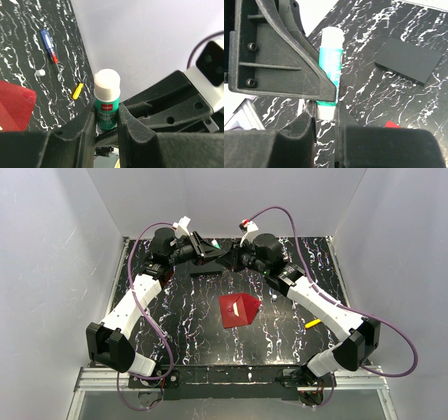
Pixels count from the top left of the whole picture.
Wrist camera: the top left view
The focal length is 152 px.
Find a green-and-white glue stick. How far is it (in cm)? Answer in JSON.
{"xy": [106, 105], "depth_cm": 11.1}
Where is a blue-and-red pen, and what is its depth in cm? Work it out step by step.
Location: (49, 45)
Endpoints: (43, 29), (60, 76)
Span in the image = √((60 − 43)² + (76 − 29)²) = 50 px
Physical span ≈ 17.6 cm
Distance = focal length × physical span / span in the image = 152 × 17.6 / 50 = 53.5 cm
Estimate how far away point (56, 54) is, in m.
0.57
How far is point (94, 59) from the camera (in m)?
0.80
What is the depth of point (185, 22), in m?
0.60
